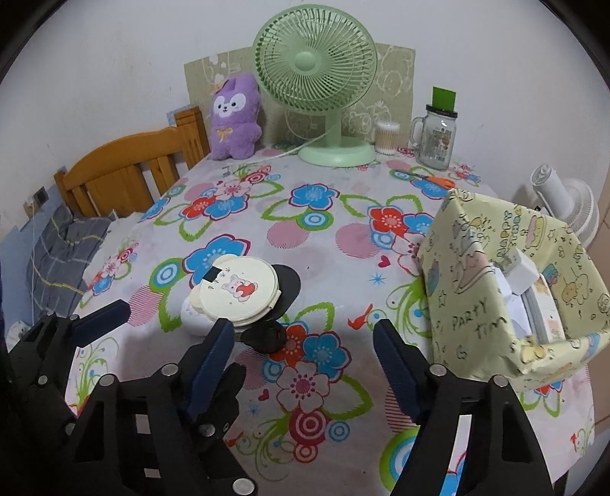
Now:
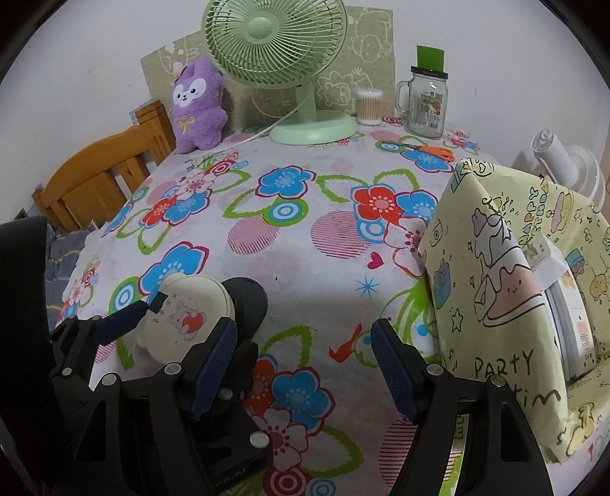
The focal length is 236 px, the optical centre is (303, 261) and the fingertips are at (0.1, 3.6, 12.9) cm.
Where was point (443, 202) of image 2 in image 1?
[436, 218]
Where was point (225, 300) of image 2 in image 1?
[273, 276]
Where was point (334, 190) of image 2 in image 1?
[354, 206]
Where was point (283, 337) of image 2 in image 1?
[312, 310]
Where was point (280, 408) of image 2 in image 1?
[309, 361]
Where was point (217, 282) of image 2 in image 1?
[266, 263]
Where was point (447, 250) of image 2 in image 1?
[437, 252]
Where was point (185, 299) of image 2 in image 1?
[238, 273]
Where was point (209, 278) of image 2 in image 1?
[258, 259]
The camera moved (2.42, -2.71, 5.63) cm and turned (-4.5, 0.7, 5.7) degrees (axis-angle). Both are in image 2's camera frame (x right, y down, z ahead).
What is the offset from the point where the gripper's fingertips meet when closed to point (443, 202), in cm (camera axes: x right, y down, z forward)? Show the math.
Same point in image 1: (436, 218)
Lens distortion: large, but it has little effect on this depth
With the camera's turn undone = (436, 218) rotated by (4.5, -0.7, -5.7) degrees = (429, 186)
Shift in y = 186 - 202 = -16 px
Pixels from centre = 186 - 261 = -75 px
Depth = (focal length · move down - pixels from centre · move ahead) / shift = (236 · (-2.71) - (-75) · 5.63) / (-16) = (-639.56 - (-422.25)) / (-16) = -217.31 / (-16) = 13.6 cm
Right of the camera ≈ 9.6 cm
Down from the camera ≈ -4.0 cm
From the fingertips = (right, down, depth) - fingertips = (9.6, -4.0, 13.6) - (0.1, 3.6, 12.9) = (9.5, -7.6, 0.7) cm
Would the fingertips close on that exact spot? no
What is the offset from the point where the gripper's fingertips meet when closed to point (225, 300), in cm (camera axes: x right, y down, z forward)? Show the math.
Same point in image 1: (273, 276)
Lens distortion: too large to triangulate
Depth ≈ 15.0 cm
Right of the camera ≈ -5.2 cm
Down from the camera ≈ 2.6 cm
From the fingertips = (right, down, depth) - fingertips = (-5.2, 2.6, 15.0) - (0.1, 3.6, 12.9) = (-5.3, -1.0, 2.1) cm
Would the fingertips close on that exact spot? no
